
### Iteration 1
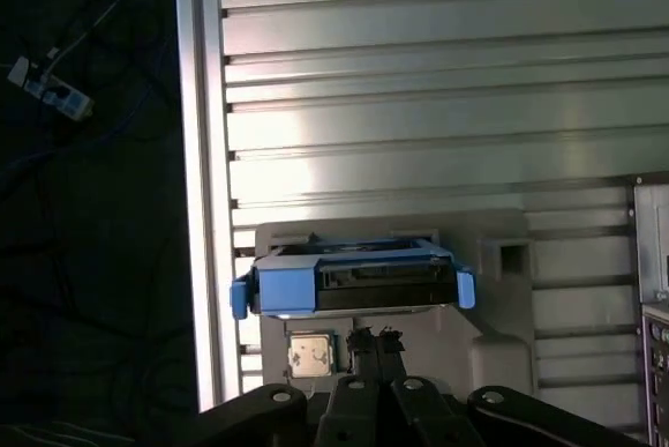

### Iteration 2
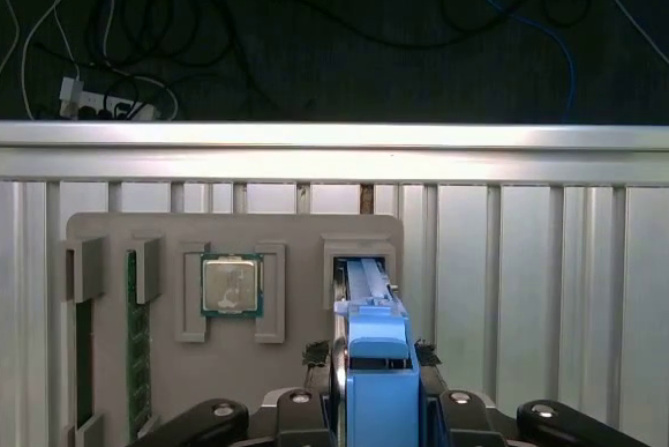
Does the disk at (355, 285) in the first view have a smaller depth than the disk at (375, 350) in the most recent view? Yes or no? no
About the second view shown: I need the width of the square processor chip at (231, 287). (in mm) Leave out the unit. 35
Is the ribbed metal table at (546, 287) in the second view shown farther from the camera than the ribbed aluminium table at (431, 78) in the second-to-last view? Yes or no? no
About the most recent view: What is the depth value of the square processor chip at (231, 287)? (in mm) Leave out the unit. 266
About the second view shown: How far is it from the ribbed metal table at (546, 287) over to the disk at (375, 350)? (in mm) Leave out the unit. 194
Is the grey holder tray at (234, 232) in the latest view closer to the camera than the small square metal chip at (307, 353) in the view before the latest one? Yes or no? yes
